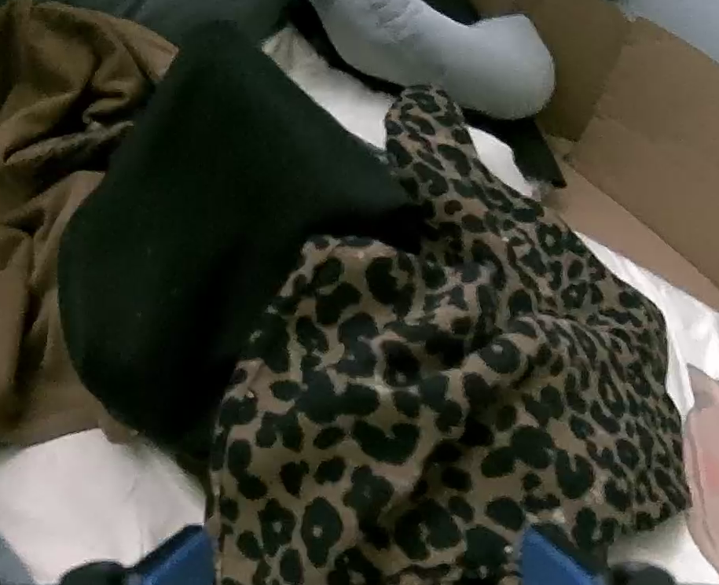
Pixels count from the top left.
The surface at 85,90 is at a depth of 14.1 in.
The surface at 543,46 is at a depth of 21.4 in.
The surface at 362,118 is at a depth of 18.4 in.
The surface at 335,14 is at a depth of 18.1 in.
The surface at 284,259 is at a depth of 10.7 in.
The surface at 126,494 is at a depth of 11.7 in.
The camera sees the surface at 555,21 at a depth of 21.9 in.
